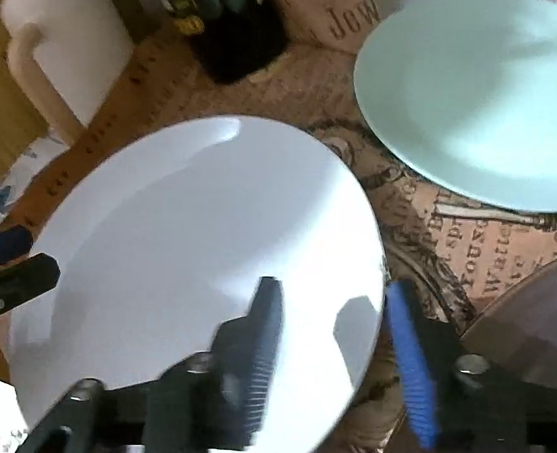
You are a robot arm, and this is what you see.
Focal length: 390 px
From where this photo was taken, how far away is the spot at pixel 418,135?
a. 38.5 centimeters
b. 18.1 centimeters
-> b
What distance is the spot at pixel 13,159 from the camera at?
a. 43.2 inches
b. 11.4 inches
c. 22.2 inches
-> b
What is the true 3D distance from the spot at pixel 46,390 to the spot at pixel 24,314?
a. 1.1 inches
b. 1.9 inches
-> b
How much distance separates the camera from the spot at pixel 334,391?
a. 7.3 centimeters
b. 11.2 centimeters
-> b
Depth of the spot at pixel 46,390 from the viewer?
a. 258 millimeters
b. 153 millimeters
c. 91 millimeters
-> b
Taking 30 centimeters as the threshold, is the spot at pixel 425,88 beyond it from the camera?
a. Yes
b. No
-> b
